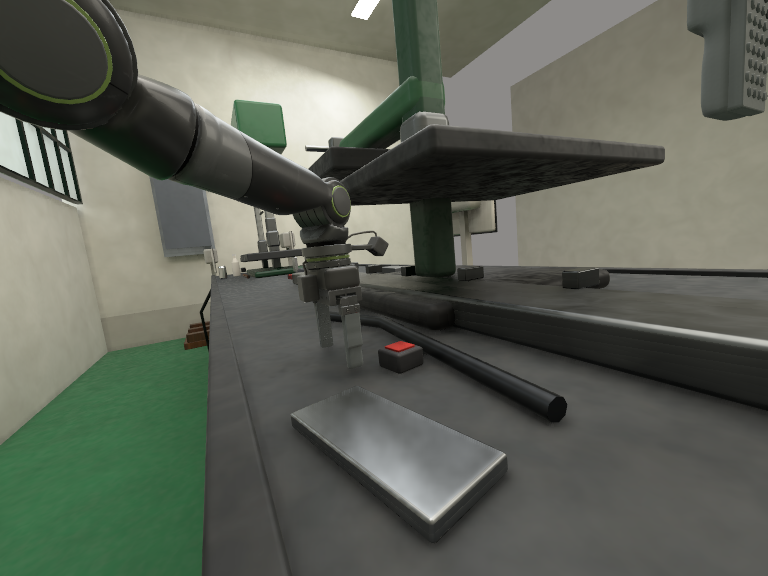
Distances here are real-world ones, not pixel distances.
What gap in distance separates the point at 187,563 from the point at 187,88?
5361 millimetres

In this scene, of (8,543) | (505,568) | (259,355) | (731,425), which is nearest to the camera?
(505,568)

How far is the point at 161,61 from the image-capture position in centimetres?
432.1

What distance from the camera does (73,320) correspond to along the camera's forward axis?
11.257ft

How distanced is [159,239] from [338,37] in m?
4.023

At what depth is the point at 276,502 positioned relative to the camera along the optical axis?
0.725ft

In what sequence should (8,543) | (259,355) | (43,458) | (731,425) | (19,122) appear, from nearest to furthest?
(731,425) → (259,355) → (8,543) → (43,458) → (19,122)

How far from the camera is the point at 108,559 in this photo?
1.183 meters

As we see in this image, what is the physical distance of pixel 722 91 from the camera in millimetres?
105

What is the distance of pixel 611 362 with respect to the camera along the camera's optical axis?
361 mm

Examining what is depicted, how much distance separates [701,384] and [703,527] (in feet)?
0.569

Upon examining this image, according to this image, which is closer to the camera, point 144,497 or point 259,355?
point 259,355

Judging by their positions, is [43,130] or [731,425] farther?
[43,130]

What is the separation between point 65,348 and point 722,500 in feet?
14.579

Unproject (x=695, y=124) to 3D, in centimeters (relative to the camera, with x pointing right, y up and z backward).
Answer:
(468.1, 245.7, -491.6)

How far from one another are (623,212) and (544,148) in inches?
269.94

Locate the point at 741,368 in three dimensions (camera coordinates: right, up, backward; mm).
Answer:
(295, -67, -270)

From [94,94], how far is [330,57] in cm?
633.5

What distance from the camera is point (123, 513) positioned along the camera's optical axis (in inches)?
55.13

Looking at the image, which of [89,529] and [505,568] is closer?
[505,568]

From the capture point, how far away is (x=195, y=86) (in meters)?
4.515

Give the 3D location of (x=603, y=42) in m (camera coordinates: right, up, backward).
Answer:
(3.900, 4.362, -5.812)

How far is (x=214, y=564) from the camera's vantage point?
6.45 inches
